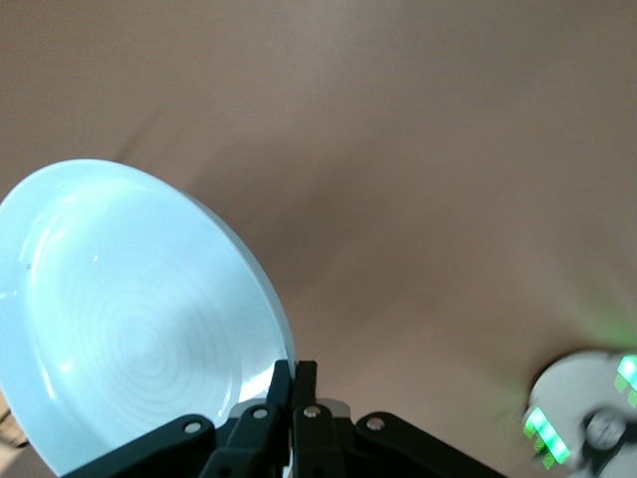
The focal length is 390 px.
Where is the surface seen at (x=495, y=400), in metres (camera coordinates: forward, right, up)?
(0.627, 0.286, -0.263)

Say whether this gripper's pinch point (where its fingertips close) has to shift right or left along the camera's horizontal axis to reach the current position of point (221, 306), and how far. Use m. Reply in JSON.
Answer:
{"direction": "left", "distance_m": 0.034}

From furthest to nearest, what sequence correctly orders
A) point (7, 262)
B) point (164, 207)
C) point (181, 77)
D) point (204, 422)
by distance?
point (181, 77), point (7, 262), point (164, 207), point (204, 422)

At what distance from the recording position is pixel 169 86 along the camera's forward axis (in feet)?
1.461

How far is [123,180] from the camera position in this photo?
0.163 meters

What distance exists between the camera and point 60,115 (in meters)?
0.460

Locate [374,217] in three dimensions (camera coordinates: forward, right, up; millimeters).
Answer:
(505, 70, 30)

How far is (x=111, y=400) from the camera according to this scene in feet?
0.675

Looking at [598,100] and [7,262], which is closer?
[7,262]

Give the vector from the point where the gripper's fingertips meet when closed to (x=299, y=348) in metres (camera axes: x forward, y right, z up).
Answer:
(0.425, -0.023, -0.105)

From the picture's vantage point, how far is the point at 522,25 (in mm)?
414

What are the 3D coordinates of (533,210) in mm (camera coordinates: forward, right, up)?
(497, 277, 39)

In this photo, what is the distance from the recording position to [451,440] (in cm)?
66.5

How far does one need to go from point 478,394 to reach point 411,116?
1.501ft

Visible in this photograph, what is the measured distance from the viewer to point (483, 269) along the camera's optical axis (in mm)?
532

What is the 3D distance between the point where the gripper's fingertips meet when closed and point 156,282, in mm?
80

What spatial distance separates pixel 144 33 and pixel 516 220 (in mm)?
502

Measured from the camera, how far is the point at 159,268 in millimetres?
178

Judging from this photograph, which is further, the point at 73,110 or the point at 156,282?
the point at 73,110

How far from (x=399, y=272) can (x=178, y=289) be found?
15.72 inches

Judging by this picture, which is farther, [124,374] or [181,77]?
[181,77]

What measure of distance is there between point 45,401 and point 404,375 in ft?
1.668

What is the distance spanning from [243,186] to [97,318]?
1.033 feet

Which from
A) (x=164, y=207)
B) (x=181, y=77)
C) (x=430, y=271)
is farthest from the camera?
(x=430, y=271)

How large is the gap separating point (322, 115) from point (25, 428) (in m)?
0.388

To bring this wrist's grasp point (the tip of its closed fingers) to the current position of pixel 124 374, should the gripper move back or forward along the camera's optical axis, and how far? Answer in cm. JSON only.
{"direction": "forward", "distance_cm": 3.6}

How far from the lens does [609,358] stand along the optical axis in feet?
1.847
